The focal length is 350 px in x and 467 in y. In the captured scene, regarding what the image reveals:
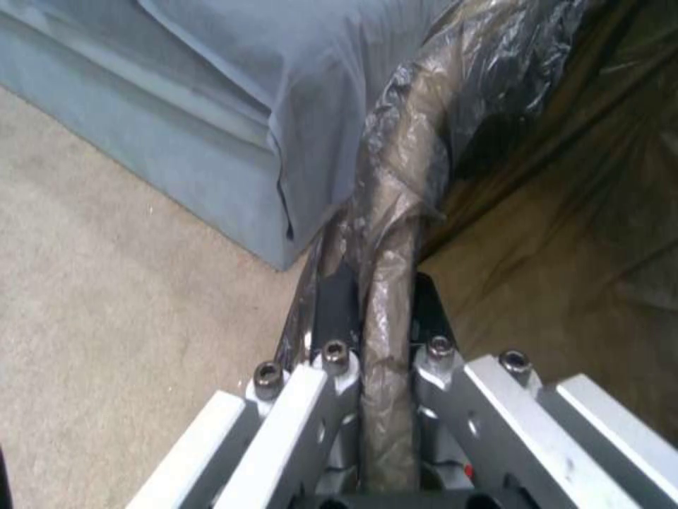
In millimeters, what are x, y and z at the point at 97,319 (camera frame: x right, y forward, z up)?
(-361, 515, -67)

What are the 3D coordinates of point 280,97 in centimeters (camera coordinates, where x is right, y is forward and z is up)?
(-6.0, 34.9, 12.1)

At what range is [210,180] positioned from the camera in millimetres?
553

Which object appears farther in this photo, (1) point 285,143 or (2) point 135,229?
(2) point 135,229

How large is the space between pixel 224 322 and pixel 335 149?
0.862ft

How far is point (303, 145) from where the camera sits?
38.4 centimetres

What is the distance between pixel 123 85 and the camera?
558 mm

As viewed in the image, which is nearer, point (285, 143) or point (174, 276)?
point (285, 143)

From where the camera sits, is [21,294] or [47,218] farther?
[47,218]

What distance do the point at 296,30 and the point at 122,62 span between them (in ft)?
0.997

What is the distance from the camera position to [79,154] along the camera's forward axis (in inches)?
28.45

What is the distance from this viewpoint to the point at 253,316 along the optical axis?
0.540m

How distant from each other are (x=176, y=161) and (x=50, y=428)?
0.330 m

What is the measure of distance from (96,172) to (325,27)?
57.0cm

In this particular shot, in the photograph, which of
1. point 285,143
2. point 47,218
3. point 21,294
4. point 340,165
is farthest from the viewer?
point 47,218

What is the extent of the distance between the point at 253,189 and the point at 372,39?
0.222 metres

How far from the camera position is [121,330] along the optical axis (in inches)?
20.09

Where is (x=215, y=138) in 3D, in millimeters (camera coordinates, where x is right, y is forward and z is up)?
(-179, 496, 128)

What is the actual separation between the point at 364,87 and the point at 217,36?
0.181m

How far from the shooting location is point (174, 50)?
417 mm

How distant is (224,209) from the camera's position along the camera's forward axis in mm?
575

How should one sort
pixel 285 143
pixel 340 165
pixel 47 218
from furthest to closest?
pixel 47 218
pixel 340 165
pixel 285 143

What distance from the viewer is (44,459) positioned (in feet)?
1.318
